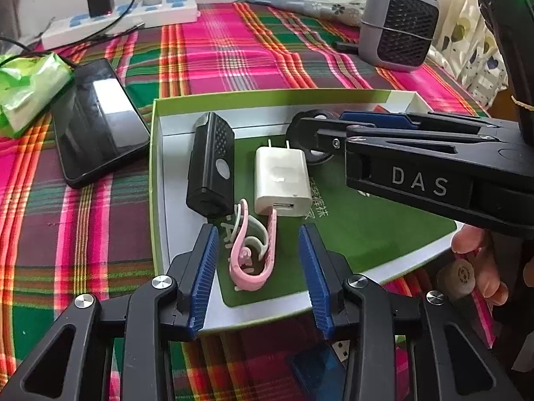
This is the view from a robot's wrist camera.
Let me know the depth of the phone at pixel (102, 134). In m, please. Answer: Its depth is about 0.175 m.
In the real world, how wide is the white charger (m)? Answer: My estimate is 0.032 m.
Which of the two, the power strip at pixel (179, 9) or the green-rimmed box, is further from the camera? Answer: The power strip is farther.
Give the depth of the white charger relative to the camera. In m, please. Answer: About 0.151 m.
